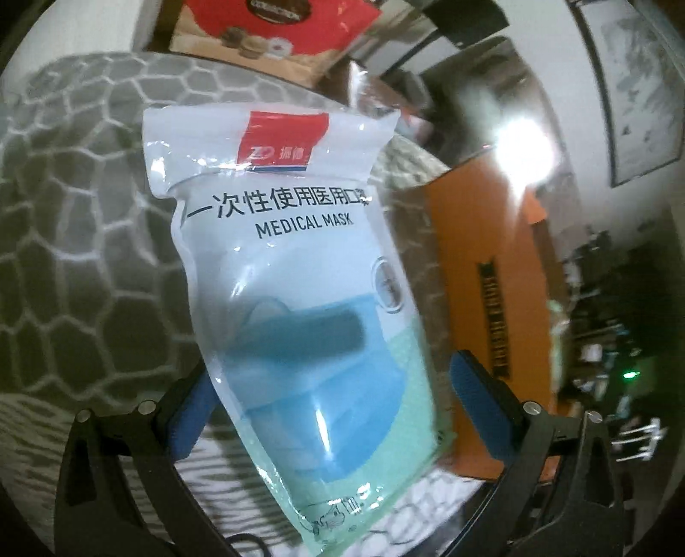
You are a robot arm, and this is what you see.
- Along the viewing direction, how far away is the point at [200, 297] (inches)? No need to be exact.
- Around 4in.
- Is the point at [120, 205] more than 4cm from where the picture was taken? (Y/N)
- Y
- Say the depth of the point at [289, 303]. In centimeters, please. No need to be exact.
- Depth: 11cm.
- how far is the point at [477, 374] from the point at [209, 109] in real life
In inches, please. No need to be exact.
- Just about 6in.
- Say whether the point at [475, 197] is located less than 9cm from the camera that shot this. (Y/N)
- N
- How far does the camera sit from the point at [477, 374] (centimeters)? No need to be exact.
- Approximately 8cm.
